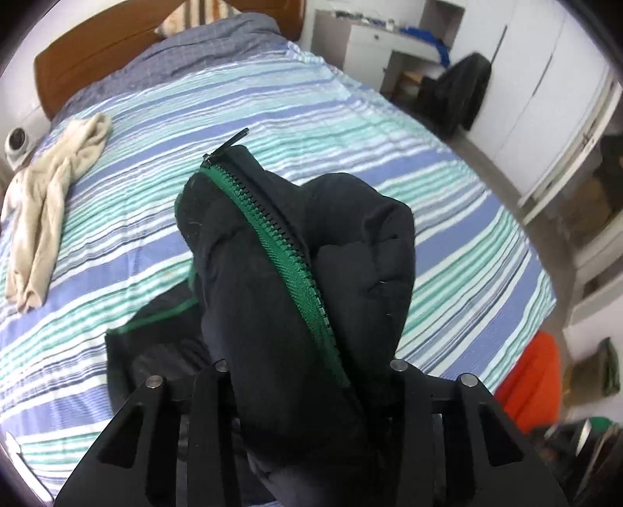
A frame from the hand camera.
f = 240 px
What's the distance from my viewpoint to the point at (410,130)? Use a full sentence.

The picture puts the point at (410,130) at a depth of 631 millimetres.

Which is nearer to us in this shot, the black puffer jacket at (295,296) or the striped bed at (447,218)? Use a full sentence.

Weighing the black puffer jacket at (295,296) against the striped bed at (447,218) for camera distance, the nearer is the black puffer jacket.

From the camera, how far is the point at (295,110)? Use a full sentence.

From the viewpoint of this photo, the point at (295,110) is 616 millimetres away.

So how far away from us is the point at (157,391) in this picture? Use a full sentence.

In this image, the depth of the point at (157,391) is roughly 63 millimetres.

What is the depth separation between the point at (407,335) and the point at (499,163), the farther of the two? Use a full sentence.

The point at (499,163) is farther from the camera than the point at (407,335) by 1150 millimetres.

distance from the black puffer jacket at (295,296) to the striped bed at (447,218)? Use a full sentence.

Taking depth into account, the black puffer jacket at (295,296) and the striped bed at (447,218) are 522 millimetres apart.

